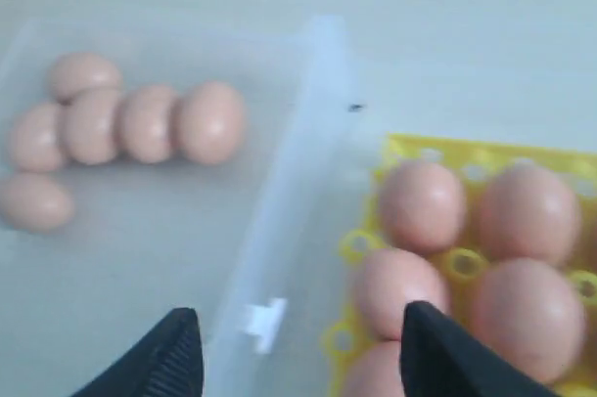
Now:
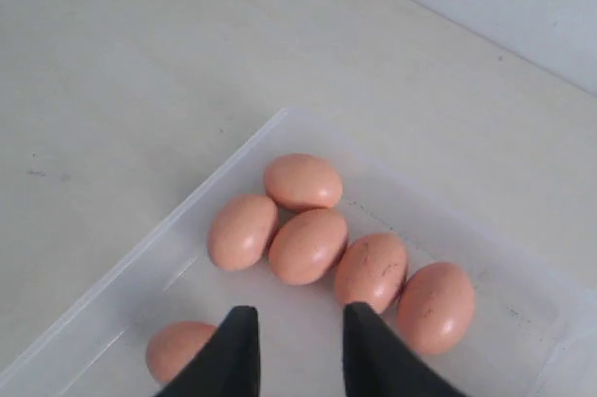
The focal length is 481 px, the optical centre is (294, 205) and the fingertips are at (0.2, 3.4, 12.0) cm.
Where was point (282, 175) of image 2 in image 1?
[59, 81]
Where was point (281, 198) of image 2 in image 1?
[65, 98]
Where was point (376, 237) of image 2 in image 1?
[146, 87]
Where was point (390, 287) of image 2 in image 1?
[162, 121]
